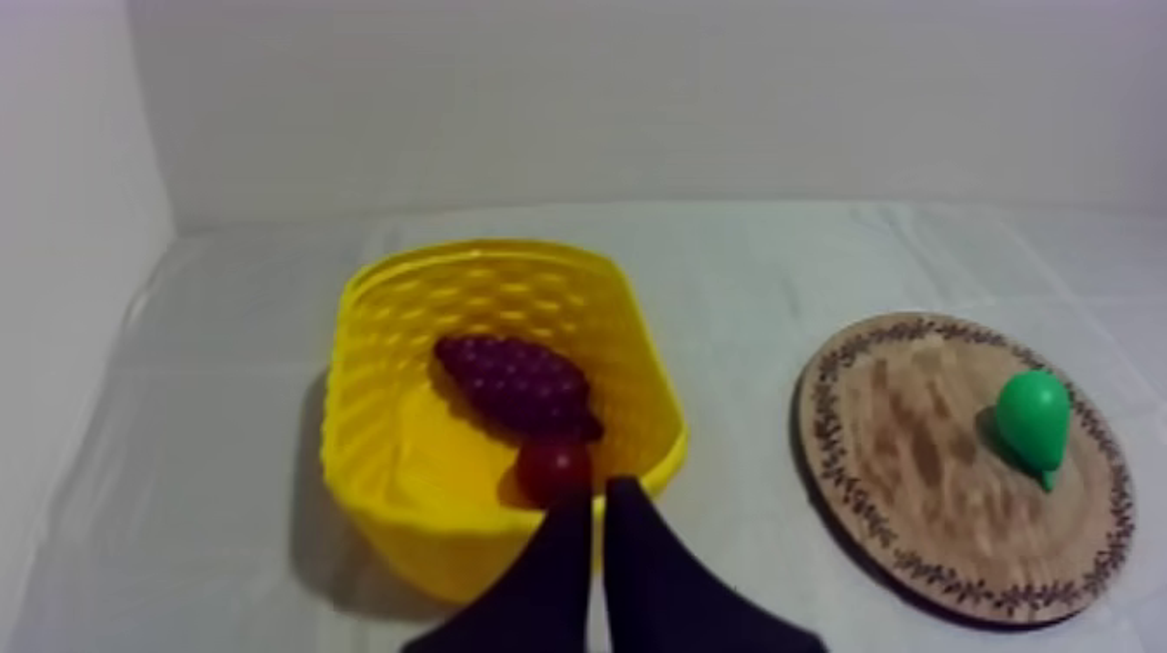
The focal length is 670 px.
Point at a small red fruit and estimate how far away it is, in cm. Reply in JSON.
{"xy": [553, 468], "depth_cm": 40.2}
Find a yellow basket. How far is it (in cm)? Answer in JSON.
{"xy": [419, 480], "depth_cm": 43.8}
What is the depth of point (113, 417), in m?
0.462
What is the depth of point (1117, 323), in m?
0.603
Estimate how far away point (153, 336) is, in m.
0.537
